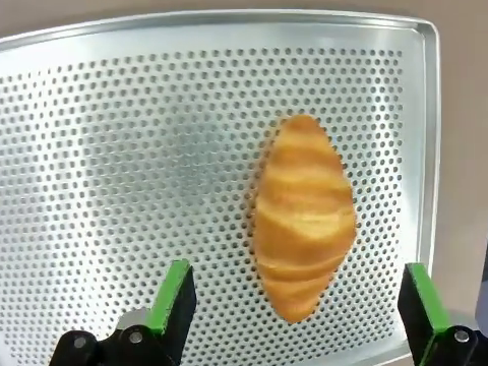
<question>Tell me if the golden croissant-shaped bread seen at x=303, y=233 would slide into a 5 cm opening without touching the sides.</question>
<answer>No.</answer>
